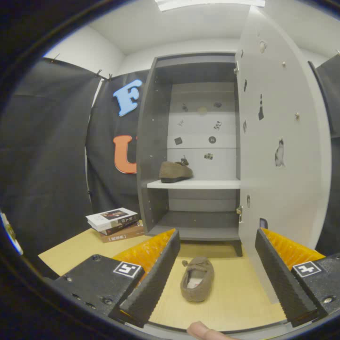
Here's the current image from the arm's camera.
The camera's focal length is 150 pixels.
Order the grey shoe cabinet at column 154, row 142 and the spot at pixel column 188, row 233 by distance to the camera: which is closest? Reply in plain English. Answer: The spot at pixel column 188, row 233, by the look of it.
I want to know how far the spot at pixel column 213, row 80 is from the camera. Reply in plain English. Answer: Approximately 27.5 inches.
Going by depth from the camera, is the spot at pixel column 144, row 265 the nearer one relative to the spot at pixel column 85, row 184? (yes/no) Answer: yes
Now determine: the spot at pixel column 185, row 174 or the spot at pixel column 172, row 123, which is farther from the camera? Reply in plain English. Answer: That's the spot at pixel column 172, row 123.
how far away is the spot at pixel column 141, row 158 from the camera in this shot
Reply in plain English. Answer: 21.3 inches or so.
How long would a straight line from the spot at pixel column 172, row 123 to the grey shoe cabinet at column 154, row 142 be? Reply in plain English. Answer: ~8.9 inches
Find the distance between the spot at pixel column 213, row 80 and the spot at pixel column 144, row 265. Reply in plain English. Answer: roughly 36.0 inches
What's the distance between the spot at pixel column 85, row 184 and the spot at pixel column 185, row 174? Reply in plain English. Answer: Close to 36.1 inches.
